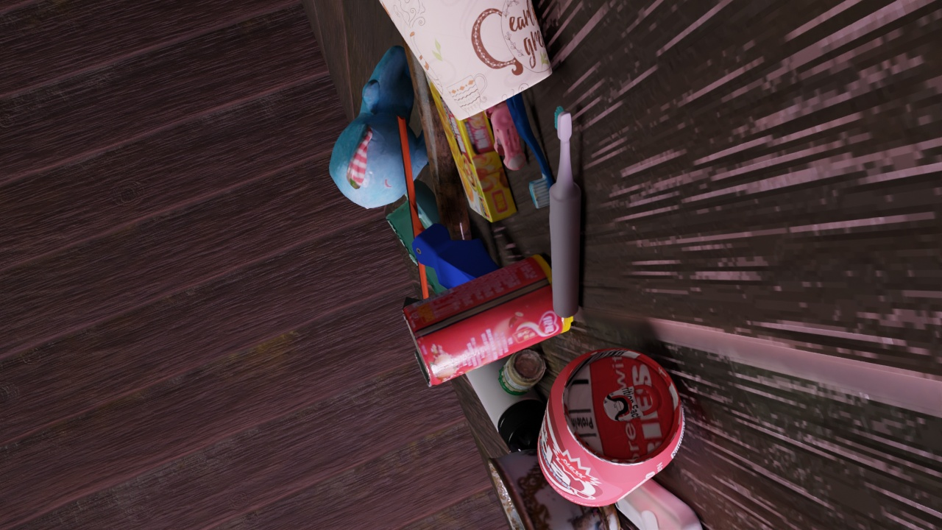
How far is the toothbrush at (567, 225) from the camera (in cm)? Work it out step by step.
Opposite edges: (566, 111), (562, 317)
Physical size parallel to the image plane ≈ 13.0 cm
Apparent size = √((566 - 562)² + (317 - 111)²) = 206 px
Focal length ≈ 680 px
Depth = focal length × physical size / apparent size = 680 × 13.0 / 206 = 42.9 cm
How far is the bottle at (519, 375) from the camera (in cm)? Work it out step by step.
Opposite edges: (540, 354), (504, 390)
Physical size parallel to the image plane ≈ 5.6 cm
Apparent size = √((540 - 504)² + (390 - 354)²) = 51 px
Depth = focal length × physical size / apparent size = 680 × 5.6 / 51 = 74.7 cm
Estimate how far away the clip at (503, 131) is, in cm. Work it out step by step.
Opposite edges: (493, 106), (518, 170)
Physical size parallel to the image plane ≈ 4.8 cm
Apparent size = √((518 - 493)² + (170 - 106)²) = 69 px
Depth = focal length × physical size / apparent size = 680 × 4.8 / 69 = 47.3 cm
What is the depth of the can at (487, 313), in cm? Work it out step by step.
Opposite edges: (415, 347), (551, 291)
Physical size parallel to the image plane ≈ 11.7 cm
Apparent size = √((551 - 415)² + (347 - 291)²) = 147 px
Depth = focal length × physical size / apparent size = 680 × 11.7 / 147 = 54.1 cm
